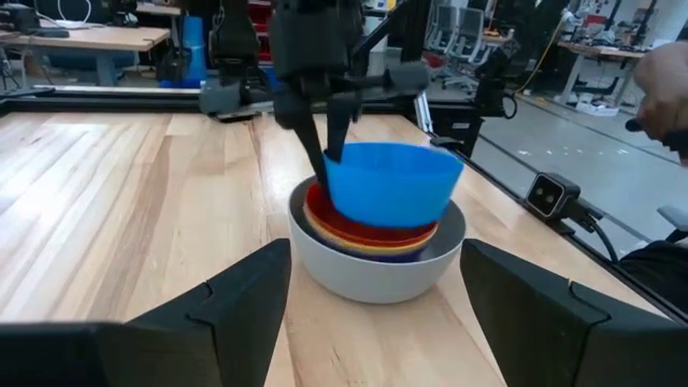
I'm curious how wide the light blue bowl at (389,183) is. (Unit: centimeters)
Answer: Side to side, the width of the light blue bowl at (389,183) is about 9.6 cm.
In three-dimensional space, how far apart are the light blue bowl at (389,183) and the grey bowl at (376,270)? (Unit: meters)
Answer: The light blue bowl at (389,183) and the grey bowl at (376,270) are 0.065 m apart.
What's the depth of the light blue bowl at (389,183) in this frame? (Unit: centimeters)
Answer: In this image, the depth of the light blue bowl at (389,183) is roughly 23.9 cm.
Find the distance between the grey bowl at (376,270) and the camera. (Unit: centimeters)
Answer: Measured from the camera, the grey bowl at (376,270) is 25.3 cm away.
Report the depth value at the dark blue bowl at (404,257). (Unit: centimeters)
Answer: The dark blue bowl at (404,257) lies at roughly 26.5 cm from the camera.
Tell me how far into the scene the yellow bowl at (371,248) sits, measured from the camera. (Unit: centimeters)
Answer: The distance between the lens and the yellow bowl at (371,248) is 25.7 cm.
